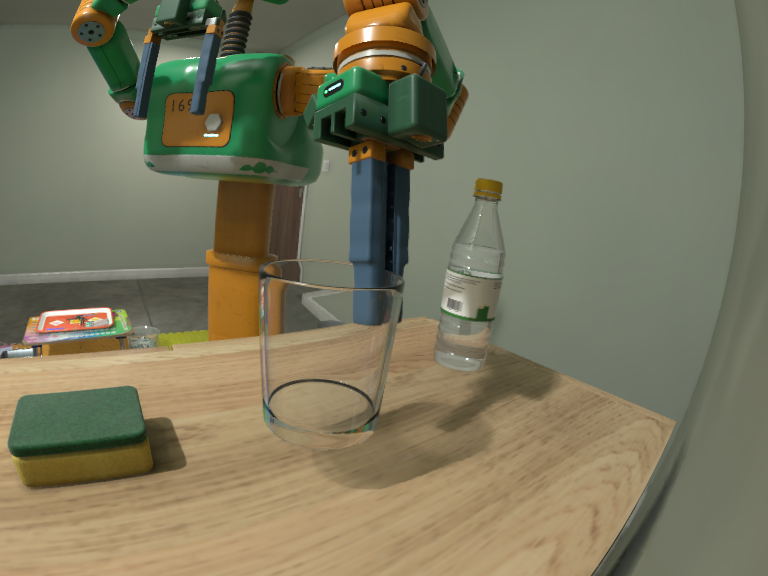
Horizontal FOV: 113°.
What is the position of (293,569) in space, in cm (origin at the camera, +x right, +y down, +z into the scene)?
(-4.5, 14.1, 15.5)

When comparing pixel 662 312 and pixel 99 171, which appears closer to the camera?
pixel 662 312

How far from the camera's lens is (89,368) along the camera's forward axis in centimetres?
29.3

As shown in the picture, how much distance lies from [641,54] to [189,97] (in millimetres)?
1564

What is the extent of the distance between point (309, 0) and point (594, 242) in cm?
263.8

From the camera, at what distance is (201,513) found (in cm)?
17.7

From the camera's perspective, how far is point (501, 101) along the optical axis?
1.635m

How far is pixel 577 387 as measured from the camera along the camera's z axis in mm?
414

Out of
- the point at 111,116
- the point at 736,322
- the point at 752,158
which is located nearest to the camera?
the point at 736,322

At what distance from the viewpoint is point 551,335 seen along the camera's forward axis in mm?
1527

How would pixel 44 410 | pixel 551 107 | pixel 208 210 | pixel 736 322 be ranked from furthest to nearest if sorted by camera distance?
pixel 208 210
pixel 551 107
pixel 736 322
pixel 44 410

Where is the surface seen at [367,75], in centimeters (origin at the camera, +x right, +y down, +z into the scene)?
(-0.9, -12.0, 19.7)

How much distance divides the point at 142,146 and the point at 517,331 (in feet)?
11.858

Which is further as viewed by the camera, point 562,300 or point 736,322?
point 562,300

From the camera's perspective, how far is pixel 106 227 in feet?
10.021

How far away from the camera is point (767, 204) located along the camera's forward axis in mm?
130

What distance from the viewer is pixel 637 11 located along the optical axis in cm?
105.2

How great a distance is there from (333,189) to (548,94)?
170.5 cm

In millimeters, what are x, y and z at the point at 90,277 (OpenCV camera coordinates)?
(-2868, -103, 3040)

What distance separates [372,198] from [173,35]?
0.396 meters

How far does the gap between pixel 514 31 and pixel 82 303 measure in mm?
3475

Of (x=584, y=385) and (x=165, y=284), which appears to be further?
(x=165, y=284)

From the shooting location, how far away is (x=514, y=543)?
0.606 ft
